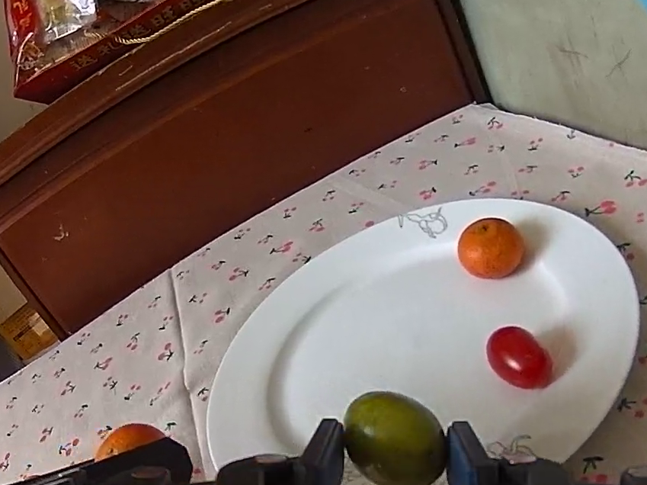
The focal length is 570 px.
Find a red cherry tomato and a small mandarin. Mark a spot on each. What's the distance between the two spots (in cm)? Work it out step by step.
Red cherry tomato: pixel (519, 358), depth ≈ 20.9 cm
Small mandarin: pixel (491, 246), depth ≈ 25.9 cm
Difference across the image ≈ 4.7 cm
Depth difference = 25.9 - 20.9 = 5.0 cm
Distance = √(difference across the image² + depth difference²) = √(4.7² + 5.0²) = 6.9 cm
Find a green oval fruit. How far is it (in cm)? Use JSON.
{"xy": [392, 449], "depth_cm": 13.6}
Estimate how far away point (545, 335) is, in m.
0.231
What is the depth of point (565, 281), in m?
0.247
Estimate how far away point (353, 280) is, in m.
0.315
